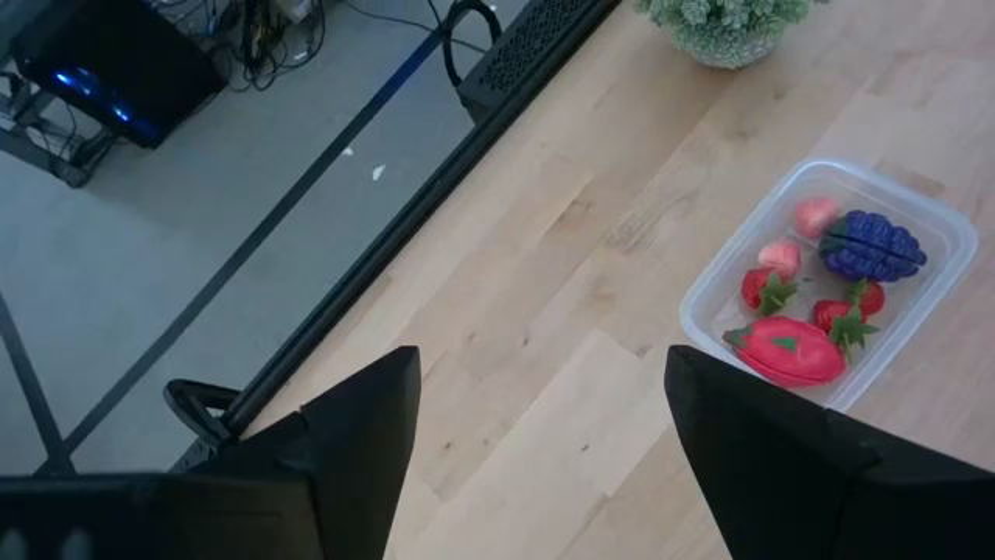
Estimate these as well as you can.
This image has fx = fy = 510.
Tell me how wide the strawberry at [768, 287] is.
Probably around 1.3 in.
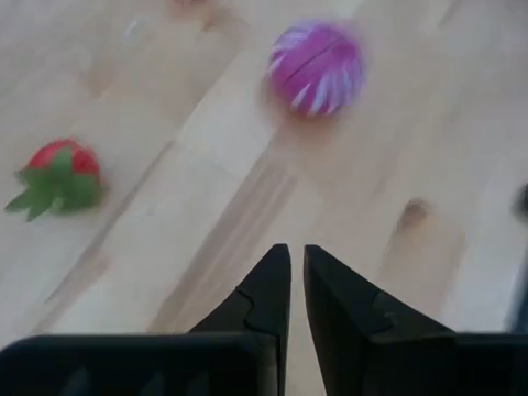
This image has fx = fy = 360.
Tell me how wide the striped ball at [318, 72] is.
Probably around 1.9 in.
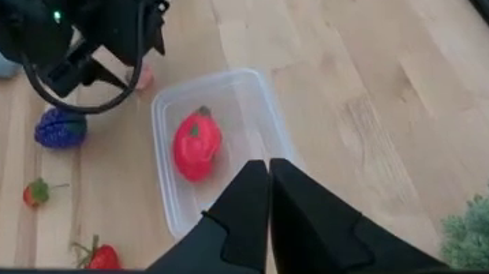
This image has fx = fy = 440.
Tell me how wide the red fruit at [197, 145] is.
Probably around 1.7 in.
